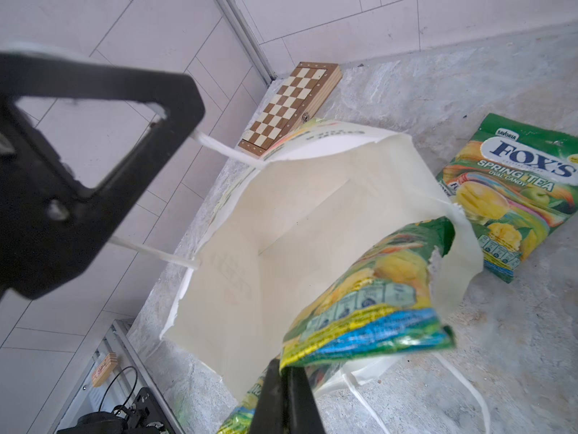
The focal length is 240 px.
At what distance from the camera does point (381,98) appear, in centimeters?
around 46.3cm
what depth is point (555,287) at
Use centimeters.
around 23.8cm
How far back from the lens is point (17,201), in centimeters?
around 7.0cm
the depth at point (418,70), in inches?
around 17.7in
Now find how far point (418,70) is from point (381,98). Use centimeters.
around 7.1cm
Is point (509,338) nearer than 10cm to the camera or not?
no
